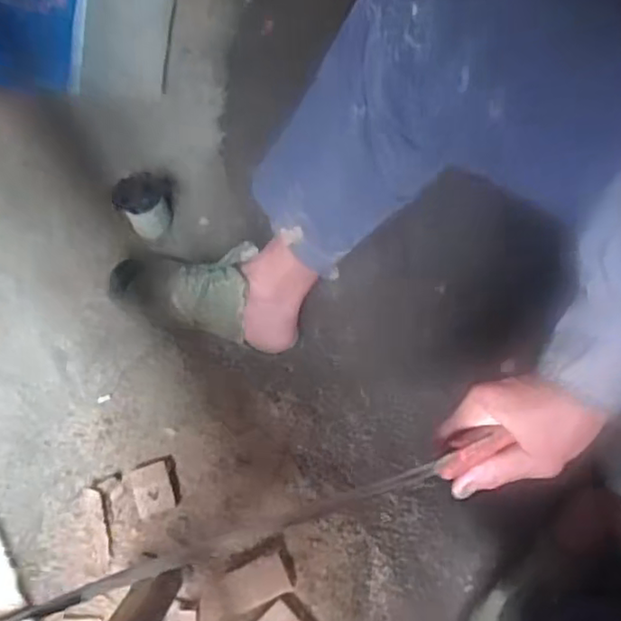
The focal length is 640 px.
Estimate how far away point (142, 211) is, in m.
0.83
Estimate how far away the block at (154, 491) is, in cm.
76.7
